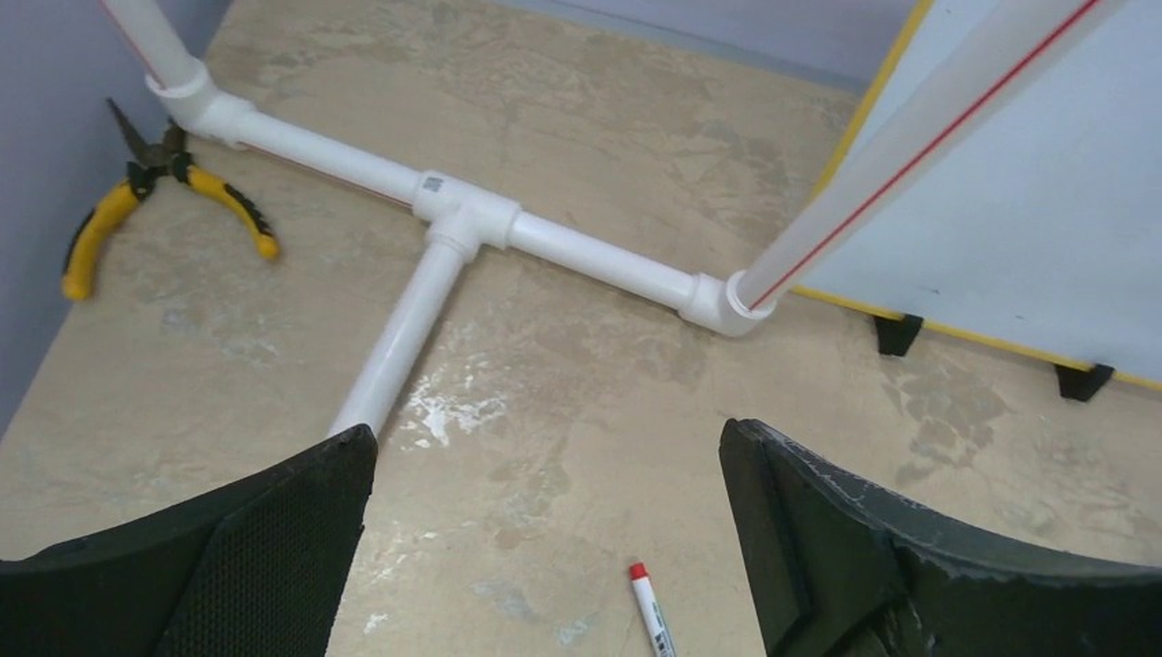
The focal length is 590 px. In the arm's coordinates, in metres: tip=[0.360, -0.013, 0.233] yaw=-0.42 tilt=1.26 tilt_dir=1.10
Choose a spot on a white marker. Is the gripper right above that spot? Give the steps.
White marker: pixel (651, 612)
Where the gripper would land: (517, 520)
Gap right in the picture ≈ 0.077 m
Gap up in the picture ≈ -0.050 m
Picture right, in the arm's axes = (cos(yaw), sin(yaw)) = (cos(-0.42), sin(-0.42)) = (0.913, -0.408)
Picture up, in the arm's axes = (-sin(yaw), cos(yaw)) = (0.408, 0.913)
Move = gap right × picture right + gap up × picture up = 0.077 × (0.913, -0.408) + (-0.050) × (0.408, 0.913) = (0.050, -0.077) m
Target = tip + move = (0.360, -0.013) + (0.050, -0.077) = (0.410, -0.090) m
Distance to move = √(0.050² + (-0.077)²) = 0.092 m
Lined up (within 0.02 m)? 0.092 ≥ 0.02, so no
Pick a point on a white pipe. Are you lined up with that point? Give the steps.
White pipe: pixel (1031, 33)
Where the gripper would land: (517, 520)
Gap right in the picture ≈ 0.127 m
Gap up in the picture ≈ 0.107 m
Picture right, in the arm's axes = (cos(yaw), sin(yaw)) = (cos(-0.42), sin(-0.42)) = (0.913, -0.408)
Picture up, in the arm's axes = (-sin(yaw), cos(yaw)) = (0.408, 0.913)
Move = gap right × picture right + gap up × picture up = 0.127 × (0.913, -0.408) + 0.107 × (0.408, 0.913) = (0.160, 0.046) m
Target = tip + move = (0.360, -0.013) + (0.160, 0.046) = (0.520, 0.033) m
Distance to move = √(0.160² + 0.046²) = 0.166 m
Lined up (within 0.02 m)? 0.166 ≥ 0.02, so no
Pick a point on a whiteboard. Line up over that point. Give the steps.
Whiteboard: pixel (1010, 252)
Where the gripper would land: (517, 520)
Gap right in the picture ≈ 0.296 m
Gap up in the picture ≈ 0.155 m
Picture right, in the arm's axes = (cos(yaw), sin(yaw)) = (cos(-0.42), sin(-0.42)) = (0.913, -0.408)
Picture up, in the arm's axes = (-sin(yaw), cos(yaw)) = (0.408, 0.913)
Move = gap right × picture right + gap up × picture up = 0.296 × (0.913, -0.408) + 0.155 × (0.408, 0.913) = (0.333, 0.021) m
Target = tip + move = (0.360, -0.013) + (0.333, 0.021) = (0.693, 0.008) m
Distance to move = √(0.333² + 0.021²) = 0.334 m
Lined up before the move (within 0.02 m)? 0.334 ≥ 0.02, so no
